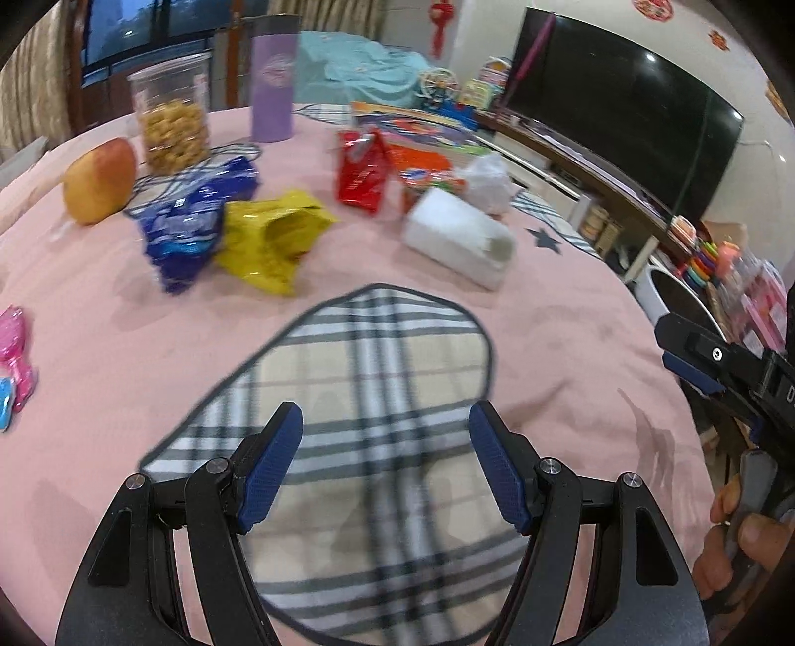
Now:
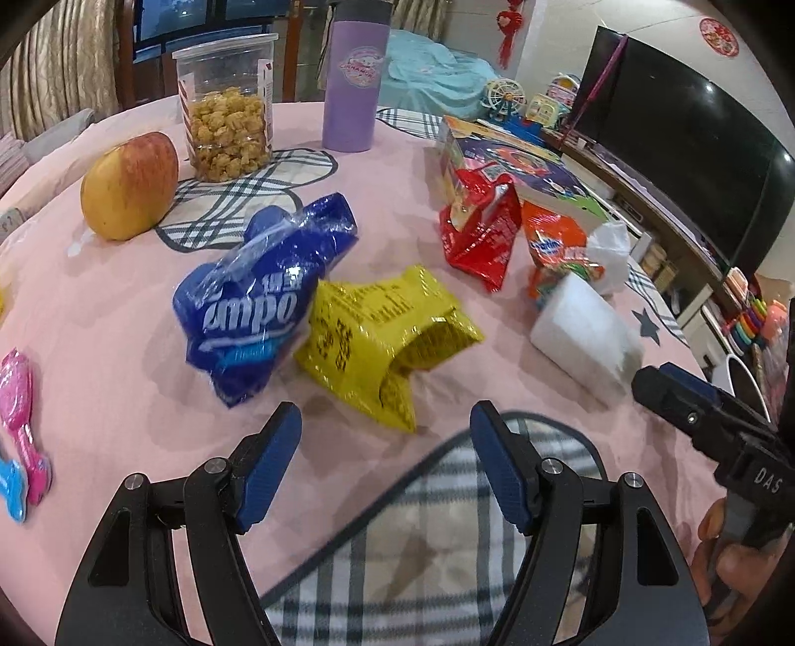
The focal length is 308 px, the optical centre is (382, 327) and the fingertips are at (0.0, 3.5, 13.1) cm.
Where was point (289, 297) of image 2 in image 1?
[210, 214]
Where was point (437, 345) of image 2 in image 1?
[303, 229]
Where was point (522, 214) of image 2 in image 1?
[388, 154]
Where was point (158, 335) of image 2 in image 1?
[124, 270]
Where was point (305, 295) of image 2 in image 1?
[221, 213]
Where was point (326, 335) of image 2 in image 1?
[235, 237]
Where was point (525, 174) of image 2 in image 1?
[413, 134]
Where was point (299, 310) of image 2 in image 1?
[218, 224]
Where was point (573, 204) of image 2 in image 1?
[457, 150]
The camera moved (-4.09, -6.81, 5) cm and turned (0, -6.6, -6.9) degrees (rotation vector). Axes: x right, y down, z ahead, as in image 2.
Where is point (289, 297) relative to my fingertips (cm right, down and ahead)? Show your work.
In image 1: (210, 214)
Lens distortion: too large to triangulate
Estimated depth ≈ 11.8 cm
Right of the camera = (x - centre x) * depth / focal length = (289 - 382) * 11.8 / 308 = -3.6 cm
Down from the camera = (y - centre y) * depth / focal length = (297 - 327) * 11.8 / 308 = -1.1 cm
Offset = (right, down, depth) - fingertips = (-3.6, -1.1, 11.8) - (0.0, 3.5, 13.1) = (-3.6, -4.6, -1.3) cm
Between the fingers? no
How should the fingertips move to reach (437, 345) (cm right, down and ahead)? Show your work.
In image 1: (303, 229)
Lens distortion: small
Without the rotation = (303, 229) rotated by (0, 6.6, 6.9) degrees = (352, 224)
Shift in y = 224 - 345 = -121 px
Pixels from centre = 224 - 327 = -103 px
Depth = (focal length * move down - pixels from centre * move ahead) / shift = (308 * (-6.81) - (-103) * 5) / (-121) = (-2097.48 - (-515)) / (-121) = -1582.48 / (-121) = 13.1 cm
Right of the camera = (x - centre x) * depth / focal length = (437 - 382) * 13.1 / 308 = 2.3 cm
Down from the camera = (y - centre y) * depth / focal length = (345 - 327) * 13.1 / 308 = 0.8 cm
Offset = (right, down, depth) - fingertips = (2.3, 0.8, 13.1) - (0.0, 3.5, 13.1) = (2.3, -2.7, 0.0) cm
Between the fingers? no
